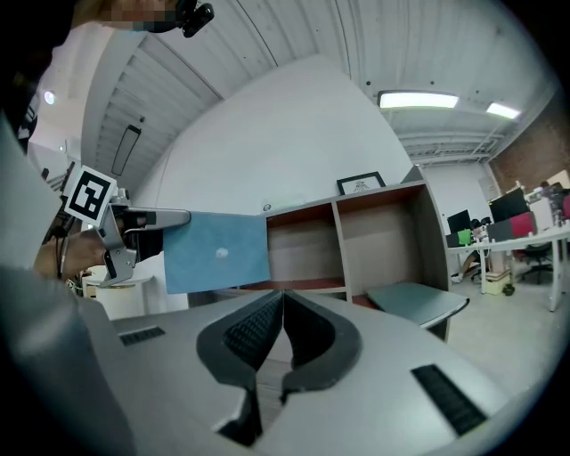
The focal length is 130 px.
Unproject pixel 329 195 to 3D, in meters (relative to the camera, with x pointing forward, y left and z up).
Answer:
(0.454, -0.153, 0.100)

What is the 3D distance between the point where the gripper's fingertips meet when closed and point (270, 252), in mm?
401

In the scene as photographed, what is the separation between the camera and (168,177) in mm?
1086

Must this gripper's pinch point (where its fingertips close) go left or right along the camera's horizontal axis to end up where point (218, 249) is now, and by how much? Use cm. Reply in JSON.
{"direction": "left", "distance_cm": 11.5}

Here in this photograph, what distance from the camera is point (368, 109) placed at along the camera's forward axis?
1.498 ft

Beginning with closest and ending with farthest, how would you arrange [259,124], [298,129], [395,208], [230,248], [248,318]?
[248,318] < [230,248] < [395,208] < [298,129] < [259,124]

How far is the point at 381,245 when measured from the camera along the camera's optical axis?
0.364 m

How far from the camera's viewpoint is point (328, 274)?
0.407 metres

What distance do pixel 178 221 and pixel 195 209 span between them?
686 mm

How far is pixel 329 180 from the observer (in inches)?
18.32

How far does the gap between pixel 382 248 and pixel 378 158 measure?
0.329 metres

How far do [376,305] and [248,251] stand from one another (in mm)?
316

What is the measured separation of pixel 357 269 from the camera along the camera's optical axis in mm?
378

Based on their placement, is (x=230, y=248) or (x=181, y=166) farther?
(x=181, y=166)

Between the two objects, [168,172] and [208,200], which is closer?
[208,200]

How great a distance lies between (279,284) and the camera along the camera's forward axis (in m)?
0.406

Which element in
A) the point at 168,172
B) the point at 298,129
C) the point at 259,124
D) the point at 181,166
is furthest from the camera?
the point at 168,172

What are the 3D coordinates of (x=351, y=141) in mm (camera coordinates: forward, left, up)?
(462, -263, 335)

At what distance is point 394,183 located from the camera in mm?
377

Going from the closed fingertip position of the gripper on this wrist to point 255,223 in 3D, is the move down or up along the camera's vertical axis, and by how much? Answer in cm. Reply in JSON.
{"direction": "up", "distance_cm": 5.5}

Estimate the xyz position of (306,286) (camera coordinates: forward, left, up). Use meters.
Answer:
(0.340, -0.055, -0.169)

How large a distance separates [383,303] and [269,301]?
29.9cm

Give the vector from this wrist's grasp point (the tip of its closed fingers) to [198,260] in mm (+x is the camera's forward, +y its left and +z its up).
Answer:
(93, 143, -9)

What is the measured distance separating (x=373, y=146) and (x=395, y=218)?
29.2cm

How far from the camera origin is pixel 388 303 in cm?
22.7

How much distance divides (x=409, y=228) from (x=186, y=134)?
208.9cm
